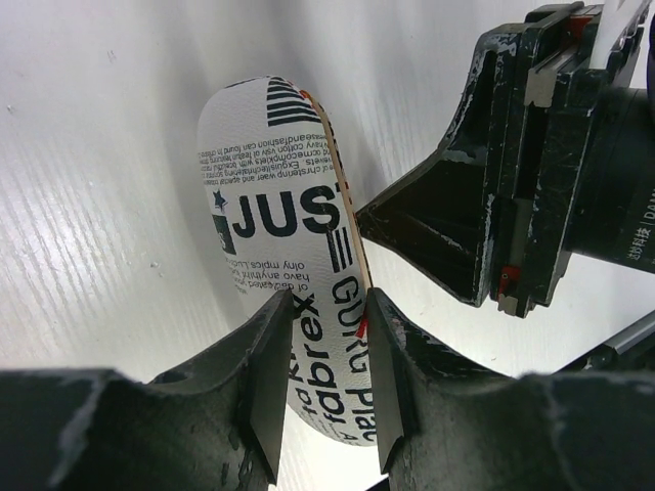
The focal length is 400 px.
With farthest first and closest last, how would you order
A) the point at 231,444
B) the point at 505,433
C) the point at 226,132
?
the point at 226,132 > the point at 231,444 > the point at 505,433

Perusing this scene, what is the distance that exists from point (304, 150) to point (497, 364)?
0.247 meters

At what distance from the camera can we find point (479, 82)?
0.118 metres

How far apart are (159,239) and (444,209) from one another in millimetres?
126

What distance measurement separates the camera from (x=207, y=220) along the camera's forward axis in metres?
0.188

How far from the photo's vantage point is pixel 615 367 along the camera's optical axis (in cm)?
34.8

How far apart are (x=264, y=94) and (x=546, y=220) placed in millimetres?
93

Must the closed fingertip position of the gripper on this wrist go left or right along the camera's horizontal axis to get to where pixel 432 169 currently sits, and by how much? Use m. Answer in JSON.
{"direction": "right", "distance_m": 0.041}

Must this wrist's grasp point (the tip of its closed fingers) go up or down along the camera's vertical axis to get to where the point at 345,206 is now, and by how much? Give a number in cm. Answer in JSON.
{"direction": "up", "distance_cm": 3.1}

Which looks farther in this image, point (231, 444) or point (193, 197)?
point (193, 197)

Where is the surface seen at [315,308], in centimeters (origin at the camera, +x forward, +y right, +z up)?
(13.4, -0.6, -2.1)

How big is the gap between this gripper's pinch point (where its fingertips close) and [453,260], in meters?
0.058

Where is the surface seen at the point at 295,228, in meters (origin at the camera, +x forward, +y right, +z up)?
(0.126, -0.012, 0.005)

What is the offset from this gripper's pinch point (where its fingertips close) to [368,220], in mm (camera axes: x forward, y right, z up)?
(47, 20, 31)

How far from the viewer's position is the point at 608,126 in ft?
0.383

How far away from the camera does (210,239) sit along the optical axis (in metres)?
0.190

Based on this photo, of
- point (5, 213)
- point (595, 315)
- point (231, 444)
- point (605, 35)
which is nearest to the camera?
point (231, 444)

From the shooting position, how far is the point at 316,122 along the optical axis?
117 mm

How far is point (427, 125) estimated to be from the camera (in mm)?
229

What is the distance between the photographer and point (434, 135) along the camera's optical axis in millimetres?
232

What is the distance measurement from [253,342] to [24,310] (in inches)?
5.18

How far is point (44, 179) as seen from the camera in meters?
0.159

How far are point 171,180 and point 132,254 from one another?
3.7 cm

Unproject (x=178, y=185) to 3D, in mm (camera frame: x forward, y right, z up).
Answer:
(180, -70, 27)

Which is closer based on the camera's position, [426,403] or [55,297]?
[426,403]

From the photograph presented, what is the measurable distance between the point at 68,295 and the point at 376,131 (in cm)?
16.7
